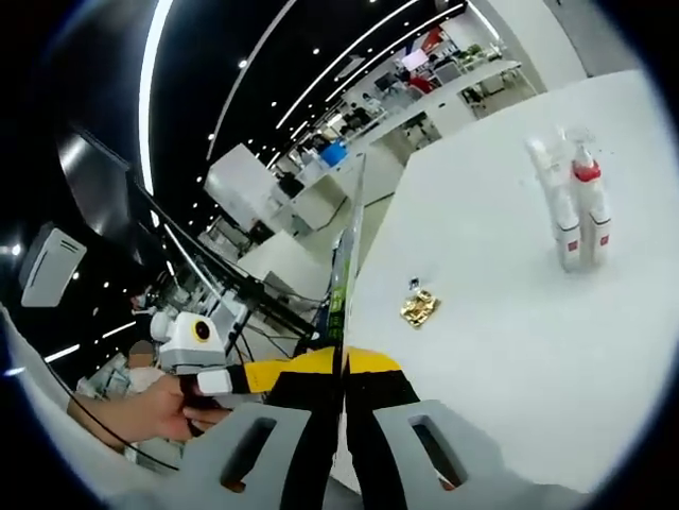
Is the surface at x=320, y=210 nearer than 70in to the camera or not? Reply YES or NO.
NO
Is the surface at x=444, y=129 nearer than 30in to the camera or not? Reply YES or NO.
NO
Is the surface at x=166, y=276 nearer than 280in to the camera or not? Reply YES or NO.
YES
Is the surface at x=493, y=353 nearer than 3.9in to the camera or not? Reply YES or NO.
NO
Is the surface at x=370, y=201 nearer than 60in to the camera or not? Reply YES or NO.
NO
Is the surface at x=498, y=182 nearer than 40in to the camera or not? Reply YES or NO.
YES
